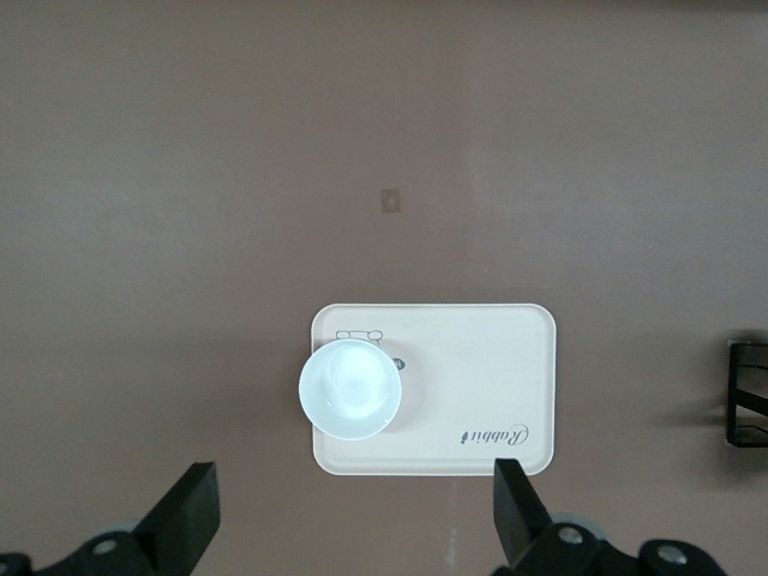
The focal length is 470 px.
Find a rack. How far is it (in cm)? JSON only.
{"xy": [747, 394], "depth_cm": 56.2}
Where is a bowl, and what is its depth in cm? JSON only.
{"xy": [348, 388], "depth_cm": 58.1}
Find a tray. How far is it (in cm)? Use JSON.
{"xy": [481, 372], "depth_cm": 59.2}
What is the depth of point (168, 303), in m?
0.598
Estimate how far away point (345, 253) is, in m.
0.589
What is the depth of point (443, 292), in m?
0.589
